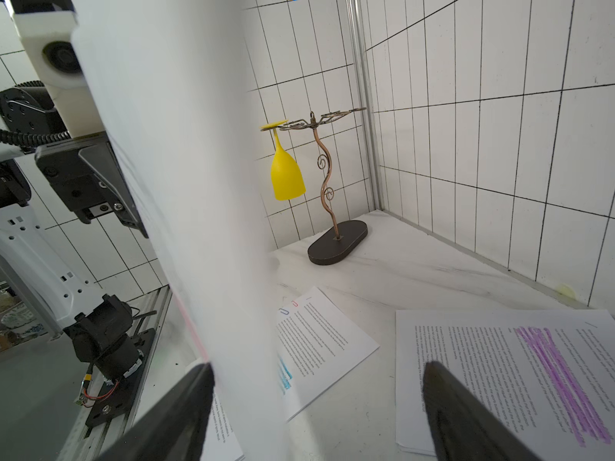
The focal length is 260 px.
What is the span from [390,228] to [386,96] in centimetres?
35.3

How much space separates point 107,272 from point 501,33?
1018 millimetres

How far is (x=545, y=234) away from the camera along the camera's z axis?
433 millimetres

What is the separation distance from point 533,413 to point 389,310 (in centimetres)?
23.0

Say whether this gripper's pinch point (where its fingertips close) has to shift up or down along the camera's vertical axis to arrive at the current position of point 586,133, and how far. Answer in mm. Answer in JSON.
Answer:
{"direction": "up", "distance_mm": 175}

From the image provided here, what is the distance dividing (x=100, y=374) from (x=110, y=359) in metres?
0.077

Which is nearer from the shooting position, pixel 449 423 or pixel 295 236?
pixel 449 423

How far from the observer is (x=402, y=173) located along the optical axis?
0.764 meters

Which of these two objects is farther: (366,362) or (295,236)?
(295,236)

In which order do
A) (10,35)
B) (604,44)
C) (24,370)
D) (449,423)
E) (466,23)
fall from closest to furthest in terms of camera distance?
(449,423) → (604,44) → (466,23) → (10,35) → (24,370)

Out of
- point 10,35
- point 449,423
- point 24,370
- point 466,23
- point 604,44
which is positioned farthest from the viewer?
point 24,370

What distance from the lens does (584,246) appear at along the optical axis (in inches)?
15.11

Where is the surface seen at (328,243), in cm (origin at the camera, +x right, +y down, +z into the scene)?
(6.1, 3.4, 74.2)

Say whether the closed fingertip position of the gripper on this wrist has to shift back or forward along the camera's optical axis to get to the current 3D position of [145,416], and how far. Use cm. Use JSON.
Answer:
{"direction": "back", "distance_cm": 2.6}

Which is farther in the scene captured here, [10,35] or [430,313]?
[10,35]

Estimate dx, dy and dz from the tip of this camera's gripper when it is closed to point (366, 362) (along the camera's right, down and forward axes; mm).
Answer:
(91, 146, 313)

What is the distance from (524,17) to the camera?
1.198 feet

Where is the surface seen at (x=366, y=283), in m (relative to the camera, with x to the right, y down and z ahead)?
(0.132, 0.111, 0.574)

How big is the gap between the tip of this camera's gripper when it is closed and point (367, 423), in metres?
0.310

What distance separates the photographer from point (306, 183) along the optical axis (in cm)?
84.3

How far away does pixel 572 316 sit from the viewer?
38.2cm

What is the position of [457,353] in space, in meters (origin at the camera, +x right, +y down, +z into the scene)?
(0.227, 0.173, 0.382)

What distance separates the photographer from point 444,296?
0.483 meters

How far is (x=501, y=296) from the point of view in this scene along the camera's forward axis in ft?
1.469

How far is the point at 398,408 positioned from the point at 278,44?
0.803 metres

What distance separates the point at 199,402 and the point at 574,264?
56.8 centimetres

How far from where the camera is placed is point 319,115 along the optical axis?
0.792 m
